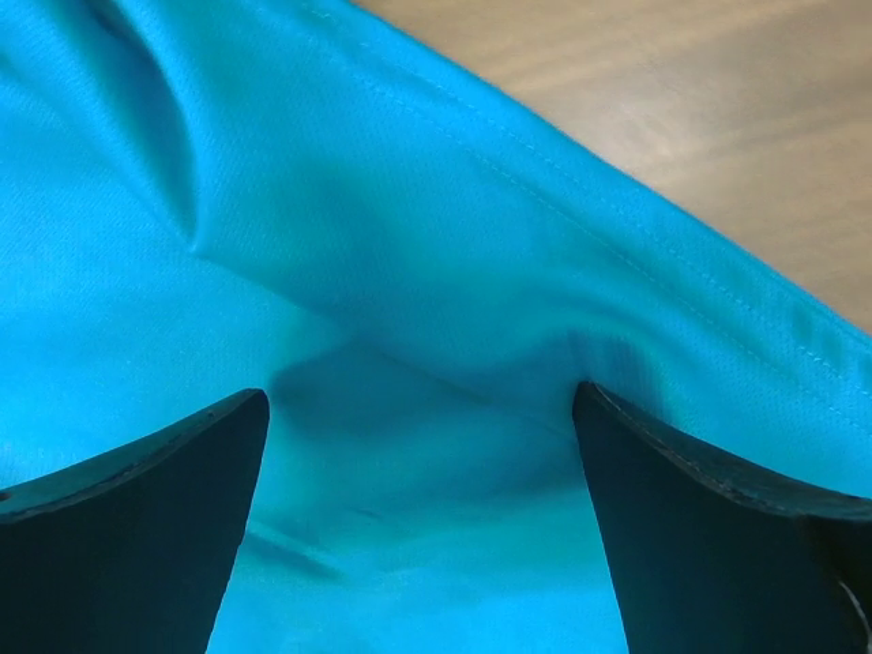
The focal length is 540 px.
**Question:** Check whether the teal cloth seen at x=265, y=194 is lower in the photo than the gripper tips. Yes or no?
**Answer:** No.

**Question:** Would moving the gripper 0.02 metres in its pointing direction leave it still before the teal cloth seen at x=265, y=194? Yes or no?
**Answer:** Yes

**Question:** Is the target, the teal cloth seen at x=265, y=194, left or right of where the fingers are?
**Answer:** Left, no doubt.

